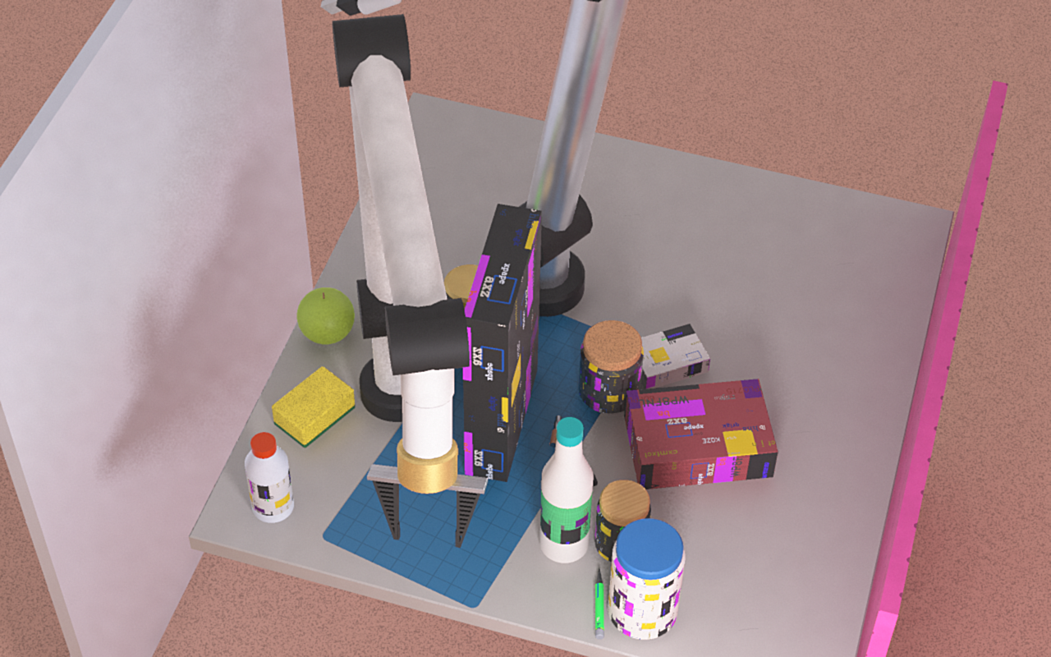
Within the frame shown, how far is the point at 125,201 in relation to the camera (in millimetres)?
2410

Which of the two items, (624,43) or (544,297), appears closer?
(544,297)

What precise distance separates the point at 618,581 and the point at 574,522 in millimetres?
106

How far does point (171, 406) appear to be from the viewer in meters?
2.743

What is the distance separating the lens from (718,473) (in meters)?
2.365

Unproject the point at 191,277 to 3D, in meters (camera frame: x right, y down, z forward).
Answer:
(-0.475, -0.072, 2.702)

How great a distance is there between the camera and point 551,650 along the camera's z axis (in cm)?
293.2

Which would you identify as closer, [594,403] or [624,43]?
[594,403]

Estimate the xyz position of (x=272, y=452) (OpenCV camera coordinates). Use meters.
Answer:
(-0.300, 0.146, 2.248)

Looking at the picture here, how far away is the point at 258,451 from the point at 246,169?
697 mm

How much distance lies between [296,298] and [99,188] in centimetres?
89.7

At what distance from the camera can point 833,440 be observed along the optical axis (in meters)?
2.426

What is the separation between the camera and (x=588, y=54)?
2.163m

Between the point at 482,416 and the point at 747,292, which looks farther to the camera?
the point at 747,292

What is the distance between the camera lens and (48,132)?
7.071 feet

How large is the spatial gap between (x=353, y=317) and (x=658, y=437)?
44.2cm

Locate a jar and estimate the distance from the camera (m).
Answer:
(618, 512), 2.233 m

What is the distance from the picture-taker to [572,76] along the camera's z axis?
2.202 meters
